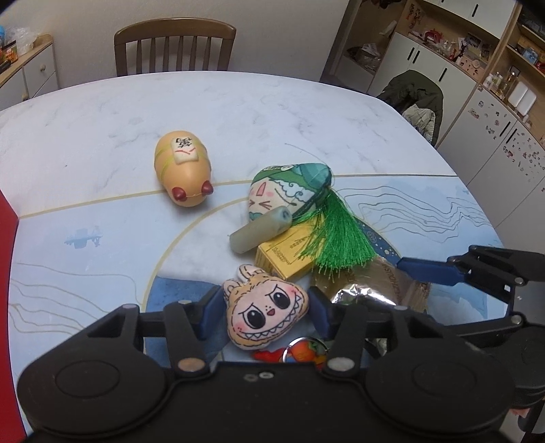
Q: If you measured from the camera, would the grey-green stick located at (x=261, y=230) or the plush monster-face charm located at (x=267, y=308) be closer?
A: The plush monster-face charm
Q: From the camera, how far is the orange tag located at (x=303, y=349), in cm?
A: 14.1 cm
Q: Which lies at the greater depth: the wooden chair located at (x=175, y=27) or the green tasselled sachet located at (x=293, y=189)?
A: The wooden chair
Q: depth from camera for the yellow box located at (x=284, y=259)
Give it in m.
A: 0.167 m
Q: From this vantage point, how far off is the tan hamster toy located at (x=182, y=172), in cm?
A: 18.0 cm
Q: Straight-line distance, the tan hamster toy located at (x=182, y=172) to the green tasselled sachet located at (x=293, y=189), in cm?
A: 8.3 cm
